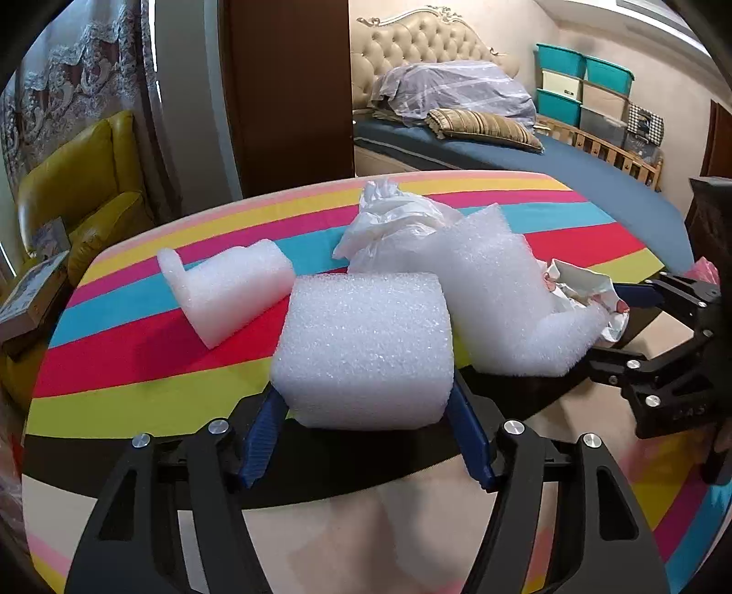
| crumpled white plastic bag position in the image | (x=394, y=220) |
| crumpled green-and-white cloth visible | no |
| white foam block in view | yes |
